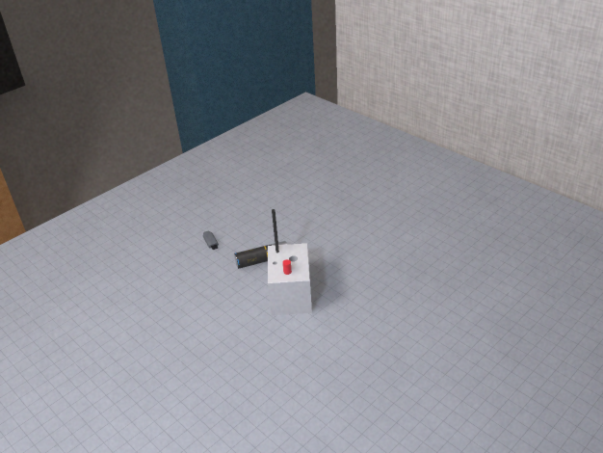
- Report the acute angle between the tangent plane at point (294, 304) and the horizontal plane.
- Approximately 90°.
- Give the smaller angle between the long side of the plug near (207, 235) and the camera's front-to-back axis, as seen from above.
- Approximately 22°.
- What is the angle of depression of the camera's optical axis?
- Approximately 38°.
